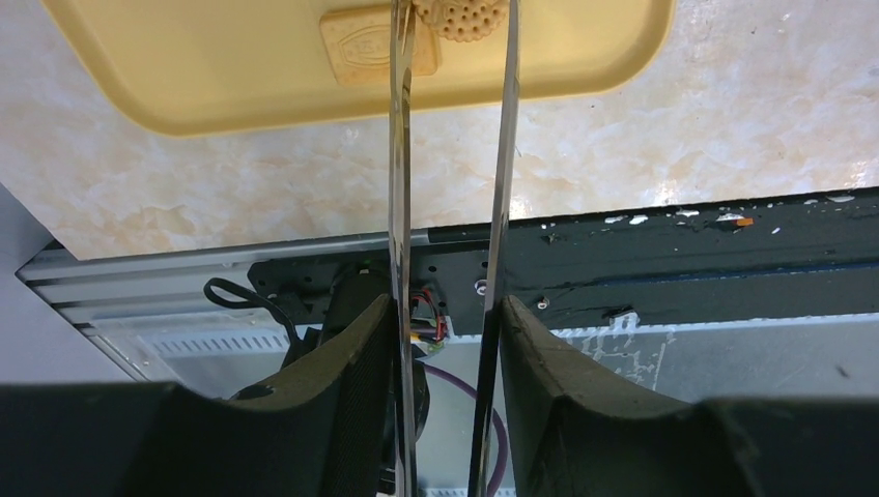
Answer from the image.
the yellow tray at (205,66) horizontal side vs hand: left
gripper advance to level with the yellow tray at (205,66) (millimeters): 158
